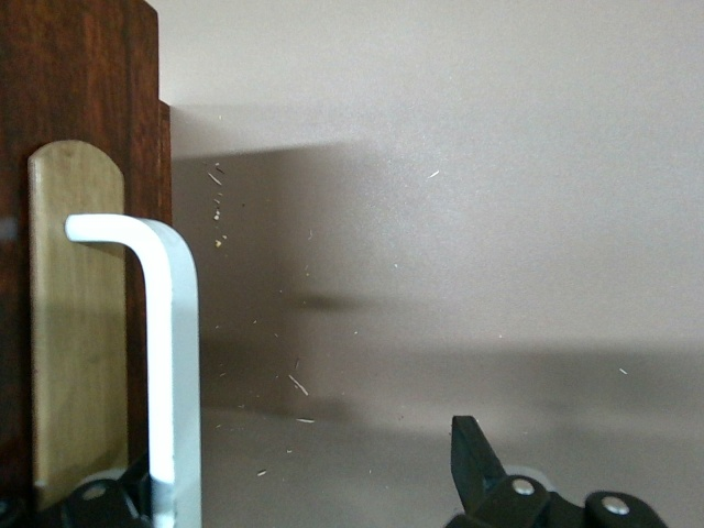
<question>Which way is the white bar handle at [162, 252], left or right of the gripper jaws? Answer in a sentence.</question>
<answer>To bring the tool in line with the white bar handle at [162, 252], nudge it left.</answer>
